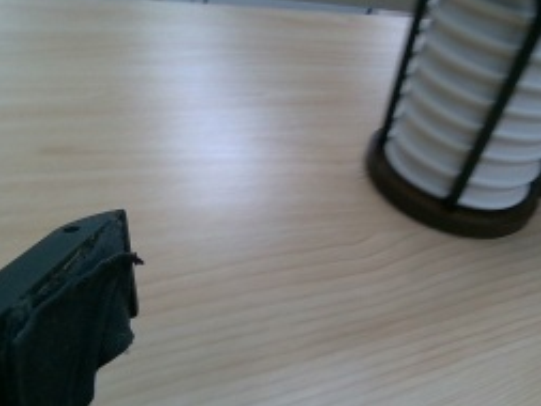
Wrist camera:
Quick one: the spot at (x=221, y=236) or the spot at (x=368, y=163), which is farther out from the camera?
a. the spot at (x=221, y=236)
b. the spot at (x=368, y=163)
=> b.
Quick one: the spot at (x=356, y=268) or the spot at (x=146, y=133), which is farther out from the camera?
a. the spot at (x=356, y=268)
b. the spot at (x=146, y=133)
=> b.
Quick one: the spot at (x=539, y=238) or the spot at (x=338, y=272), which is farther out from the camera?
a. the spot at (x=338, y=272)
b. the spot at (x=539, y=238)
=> b.
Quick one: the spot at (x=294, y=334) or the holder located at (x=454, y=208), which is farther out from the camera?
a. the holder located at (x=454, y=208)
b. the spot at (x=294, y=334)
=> a.
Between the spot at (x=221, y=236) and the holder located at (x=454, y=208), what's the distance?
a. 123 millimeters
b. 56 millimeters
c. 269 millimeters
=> a.
